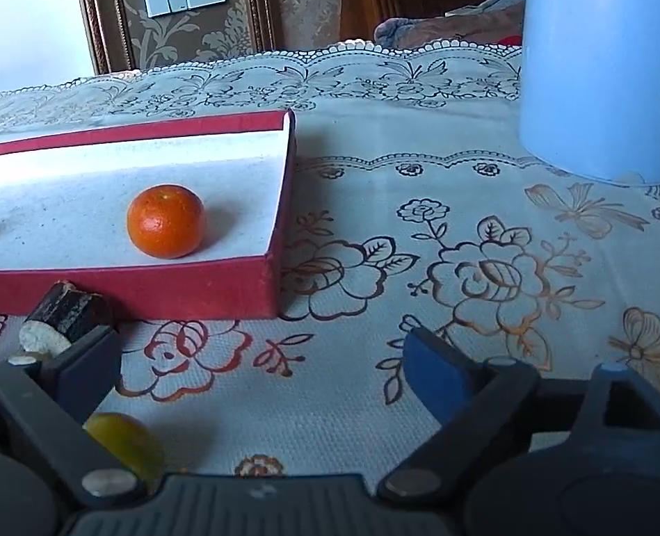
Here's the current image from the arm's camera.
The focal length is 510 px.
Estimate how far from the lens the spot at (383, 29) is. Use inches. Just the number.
44
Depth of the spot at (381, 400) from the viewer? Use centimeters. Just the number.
19
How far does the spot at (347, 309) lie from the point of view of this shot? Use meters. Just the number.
0.23
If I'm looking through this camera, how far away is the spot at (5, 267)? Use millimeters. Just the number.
275
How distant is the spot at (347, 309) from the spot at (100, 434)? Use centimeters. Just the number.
12
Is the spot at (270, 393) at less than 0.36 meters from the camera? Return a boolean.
true
